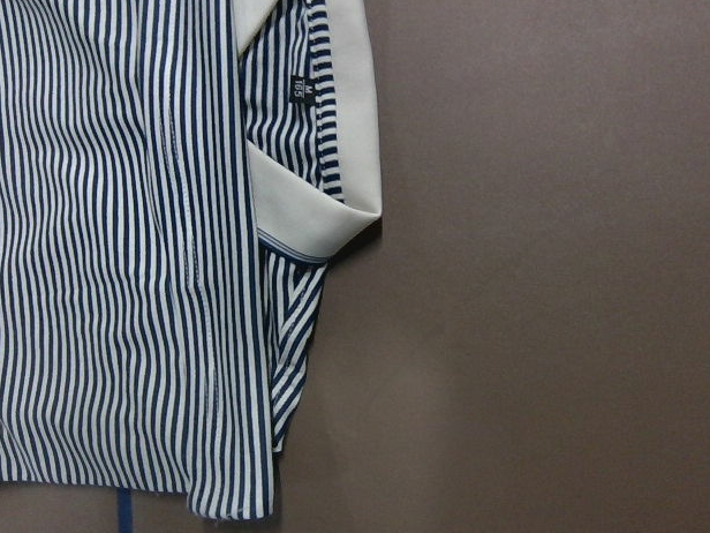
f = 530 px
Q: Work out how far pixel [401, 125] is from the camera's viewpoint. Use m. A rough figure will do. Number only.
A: 0.27
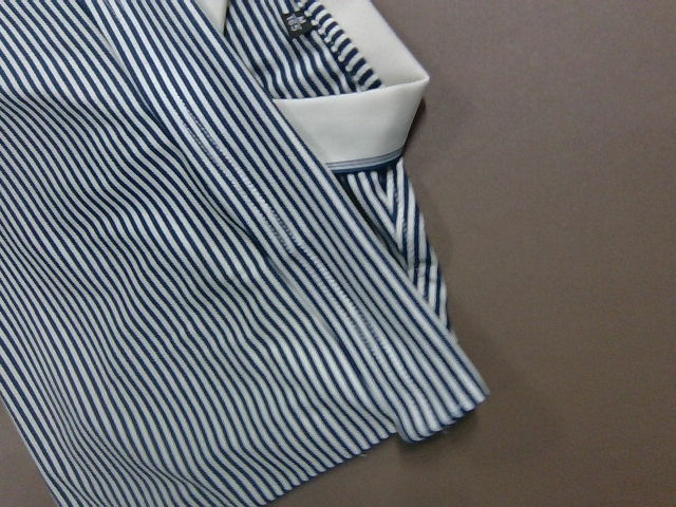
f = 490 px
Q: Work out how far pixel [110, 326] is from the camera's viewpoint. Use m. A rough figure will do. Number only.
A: 0.32
